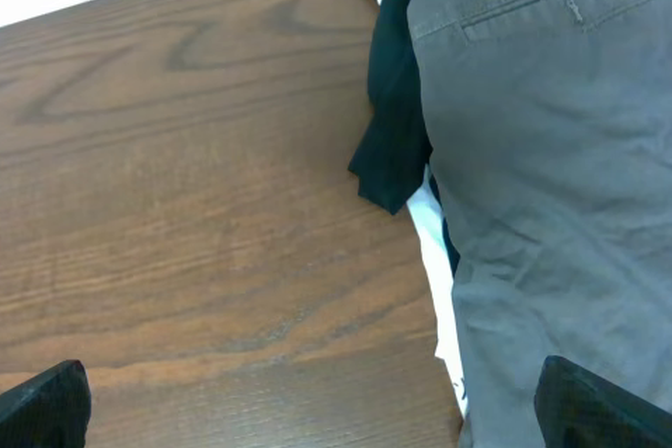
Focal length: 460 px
In the plane normal to the approach direction, the tool must move to align with the grey garment at pixel (591, 76) by 16.5 centimeters right and 4.3 centimeters up.
The lateral shift required before the jaws line up with the black garment at pixel (392, 153) is 5.5 centimeters right.
The approach depth from the fingertips to the grey garment at pixel (591, 76) is about 20.9 centimeters.
